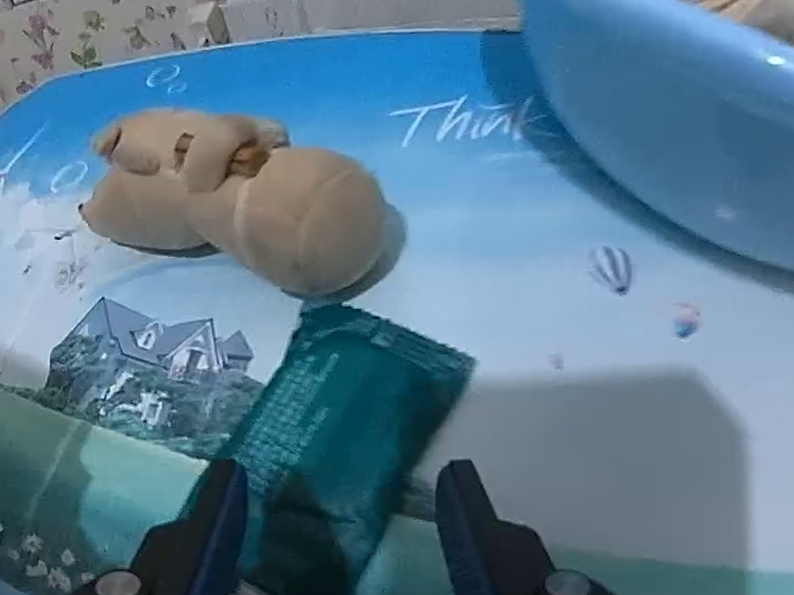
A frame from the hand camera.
### The tan plush toy at <191, 177> is the destination. Which way should the dark green snack packet at <329, 445> be pushed: left or right? Return JSON.
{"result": "left"}

### At a 82mm opening, is the dark green snack packet at <329, 445> too wide for the gripper fingers? Return JSON.
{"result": false}

### Ignoring left and right, is the dark green snack packet at <329, 445> up or down from the tan plush toy at <191, 177> in the picture? Return JSON.
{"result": "down"}

